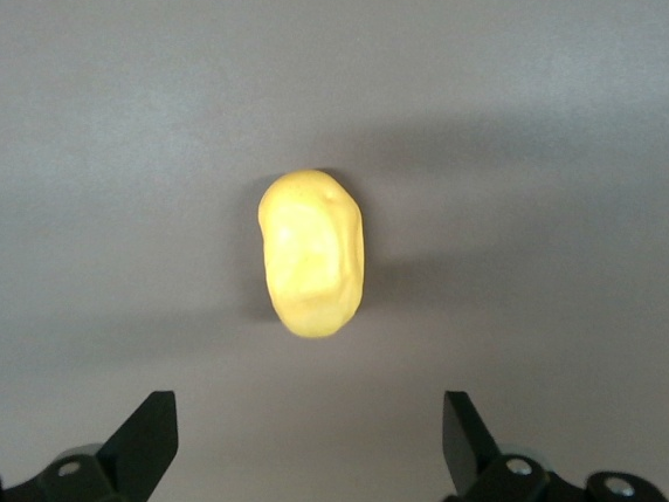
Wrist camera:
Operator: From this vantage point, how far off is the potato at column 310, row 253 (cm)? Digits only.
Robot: 22.7
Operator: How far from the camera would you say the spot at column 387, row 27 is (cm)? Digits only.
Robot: 25.3
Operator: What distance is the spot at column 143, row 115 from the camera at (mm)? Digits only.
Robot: 263
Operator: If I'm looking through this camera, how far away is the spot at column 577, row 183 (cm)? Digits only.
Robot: 27.3
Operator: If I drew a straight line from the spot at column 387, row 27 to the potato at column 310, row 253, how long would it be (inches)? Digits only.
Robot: 5.4
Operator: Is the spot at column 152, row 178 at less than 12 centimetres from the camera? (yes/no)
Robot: No
